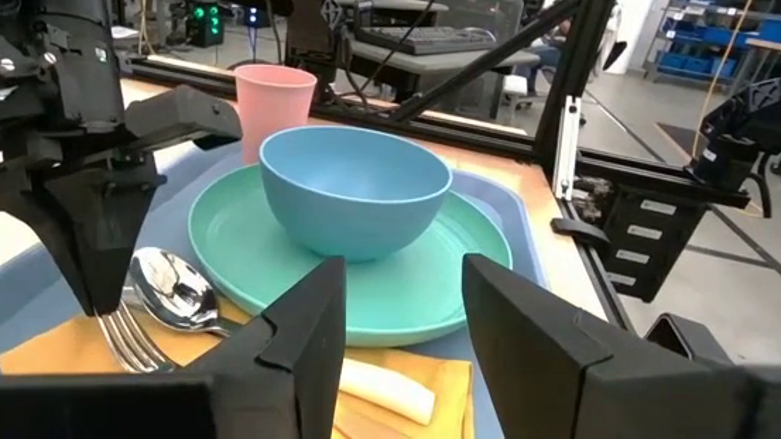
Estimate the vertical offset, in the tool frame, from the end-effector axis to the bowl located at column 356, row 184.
8.3 cm down.

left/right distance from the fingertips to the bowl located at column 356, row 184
1.3 cm left.

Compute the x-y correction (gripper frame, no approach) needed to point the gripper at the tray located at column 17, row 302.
22.0 cm left and 10.5 cm down.

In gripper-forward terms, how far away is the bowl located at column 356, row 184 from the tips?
Approx. 30.1 cm.

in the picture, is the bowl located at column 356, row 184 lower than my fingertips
No.

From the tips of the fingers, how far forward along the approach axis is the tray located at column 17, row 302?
Approx. 14.1 cm.

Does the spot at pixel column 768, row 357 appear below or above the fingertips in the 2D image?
Below.

